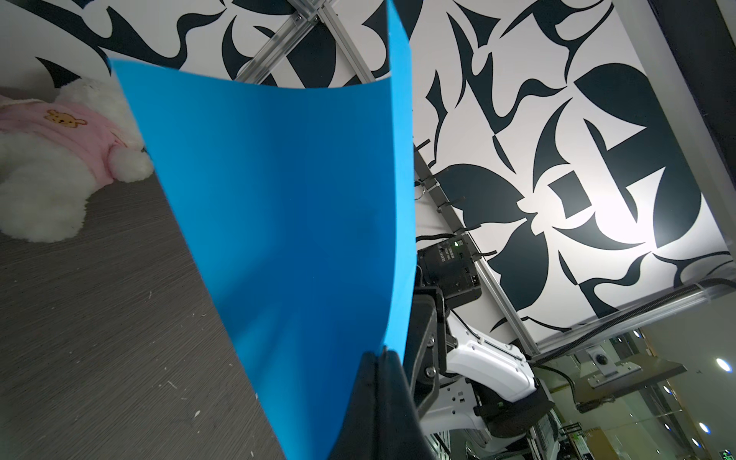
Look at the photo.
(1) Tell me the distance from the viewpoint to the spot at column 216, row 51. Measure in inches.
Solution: 22.7 inches.
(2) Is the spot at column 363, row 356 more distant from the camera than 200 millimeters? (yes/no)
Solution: No.
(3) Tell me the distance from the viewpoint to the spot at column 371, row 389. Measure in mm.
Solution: 74 millimeters.
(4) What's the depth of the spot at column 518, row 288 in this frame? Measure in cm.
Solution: 69.7 centimeters.
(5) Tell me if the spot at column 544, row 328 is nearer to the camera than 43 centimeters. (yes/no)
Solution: No.
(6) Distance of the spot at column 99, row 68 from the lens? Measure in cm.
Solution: 45.3 centimeters.
